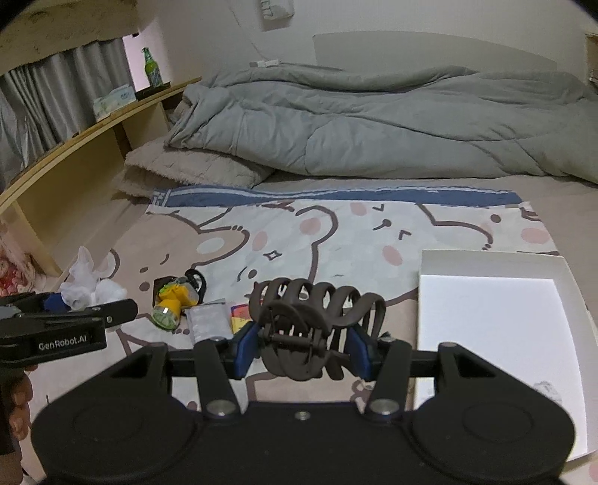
### Farther one, pixel x=171, y=65 or pixel x=337, y=391?
Pixel x=171, y=65.

### ok so pixel x=515, y=366 and pixel x=316, y=302, which one is further away from the camera in this shot
Pixel x=515, y=366.

### At what distance from the camera does pixel x=70, y=189 appear? A rough figure will do.
0.73 m.

### What's the camera's distance to pixel x=191, y=285? A rough figure will do.
0.45 m.

### Find out if pixel x=229, y=305 is farther than 0.18 m from the camera
Reply YES or NO.
YES.

### what's the real distance pixel x=171, y=65 to pixel x=191, y=285
A rough figure will do.
1.27 m.

